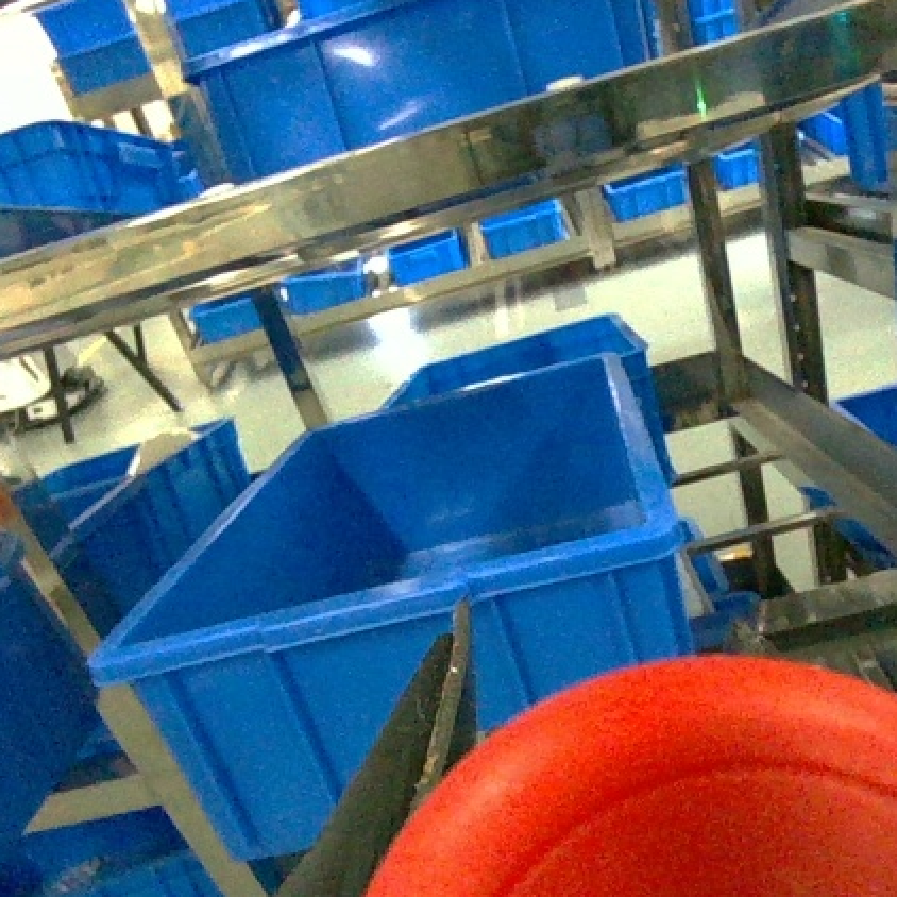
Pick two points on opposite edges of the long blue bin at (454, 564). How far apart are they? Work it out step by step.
Physical span: about 34.1 cm
Edges: (154, 719), (655, 461)
Span in pixels = sqrt((655 - 154)^2 + (719 - 461)^2) = 564 px
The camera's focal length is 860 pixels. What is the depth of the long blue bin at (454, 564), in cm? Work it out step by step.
Distance from the camera = focal length * physical span / span in pixels = 860 * 34.1 / 564 = 52.0 cm
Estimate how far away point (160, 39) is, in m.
1.07
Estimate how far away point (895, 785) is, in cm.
7.2
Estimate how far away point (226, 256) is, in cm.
51.6
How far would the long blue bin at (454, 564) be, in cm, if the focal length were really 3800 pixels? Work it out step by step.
Distance from the camera = focal length * physical span / span in pixels = 3800 * 34.1 / 564 = 229.8 cm
